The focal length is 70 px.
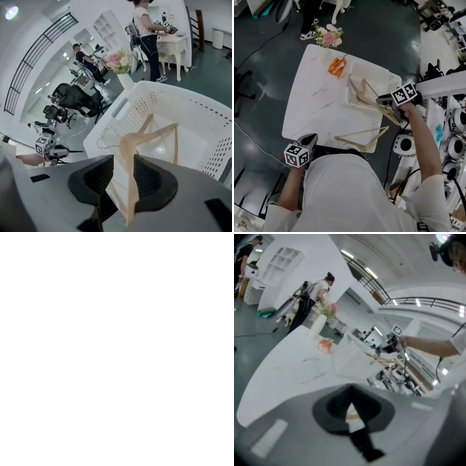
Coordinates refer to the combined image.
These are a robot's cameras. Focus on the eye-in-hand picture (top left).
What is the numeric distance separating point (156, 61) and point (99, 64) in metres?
2.893

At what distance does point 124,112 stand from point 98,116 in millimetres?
1648

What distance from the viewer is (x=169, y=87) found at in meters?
0.178

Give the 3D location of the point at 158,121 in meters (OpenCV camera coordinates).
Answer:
(0.217, 0.027, 0.345)

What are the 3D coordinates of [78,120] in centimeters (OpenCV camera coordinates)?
(-132.9, 17.0, 255.9)

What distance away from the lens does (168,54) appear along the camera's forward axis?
903 mm

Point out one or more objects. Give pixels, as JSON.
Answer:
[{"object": "white perforated basket", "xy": [212, 115]}, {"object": "wooden hanger", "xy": [135, 139]}]

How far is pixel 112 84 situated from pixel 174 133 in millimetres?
2456

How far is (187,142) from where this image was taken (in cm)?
22.4

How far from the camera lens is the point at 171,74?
128.7 centimetres

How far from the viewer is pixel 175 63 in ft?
3.854

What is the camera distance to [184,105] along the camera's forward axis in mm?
179

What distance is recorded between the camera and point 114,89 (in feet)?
7.152

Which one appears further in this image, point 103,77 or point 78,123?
point 103,77

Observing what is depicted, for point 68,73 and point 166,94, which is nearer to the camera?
point 166,94

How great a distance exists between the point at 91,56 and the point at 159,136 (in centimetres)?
389.4

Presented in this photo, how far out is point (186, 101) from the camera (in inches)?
6.30
